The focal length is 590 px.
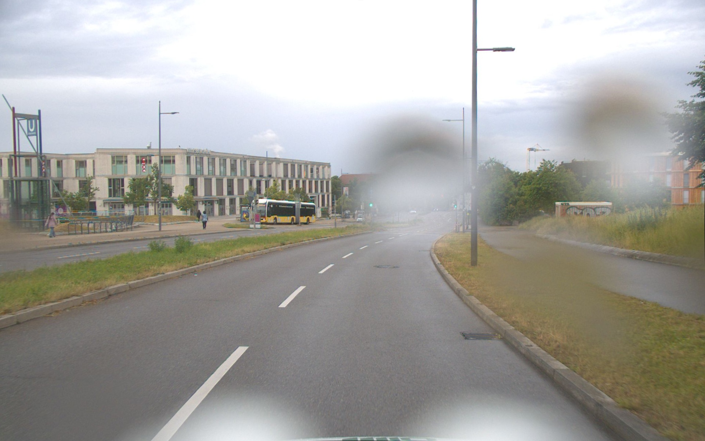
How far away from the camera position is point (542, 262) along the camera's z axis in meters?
17.9

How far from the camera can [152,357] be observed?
256 inches

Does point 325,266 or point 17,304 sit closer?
point 17,304

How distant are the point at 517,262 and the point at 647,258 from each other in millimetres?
3909

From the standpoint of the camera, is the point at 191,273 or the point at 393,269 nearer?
the point at 191,273

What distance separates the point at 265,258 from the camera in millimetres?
21448

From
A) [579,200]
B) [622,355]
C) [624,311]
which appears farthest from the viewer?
[579,200]

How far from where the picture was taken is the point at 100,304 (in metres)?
10.1

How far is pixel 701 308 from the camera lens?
8.84m

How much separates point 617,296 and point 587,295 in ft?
1.61

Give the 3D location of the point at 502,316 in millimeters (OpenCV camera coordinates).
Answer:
(2128, 1397, 8772)

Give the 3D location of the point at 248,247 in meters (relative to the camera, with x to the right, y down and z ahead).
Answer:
(-4.27, 1.15, 23.10)

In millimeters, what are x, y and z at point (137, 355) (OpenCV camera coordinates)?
(-2428, 1445, 6507)

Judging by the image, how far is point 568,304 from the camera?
376 inches

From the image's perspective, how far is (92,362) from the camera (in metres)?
6.17

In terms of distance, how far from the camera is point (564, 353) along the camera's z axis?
20.9 feet

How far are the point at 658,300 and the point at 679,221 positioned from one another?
1000cm

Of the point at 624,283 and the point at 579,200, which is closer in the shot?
the point at 624,283

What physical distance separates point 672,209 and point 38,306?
21.2m

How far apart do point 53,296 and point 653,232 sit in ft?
58.4

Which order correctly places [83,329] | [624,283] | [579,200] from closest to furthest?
[83,329]
[624,283]
[579,200]

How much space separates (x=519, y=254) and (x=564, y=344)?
1532cm

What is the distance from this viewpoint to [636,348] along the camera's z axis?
255 inches
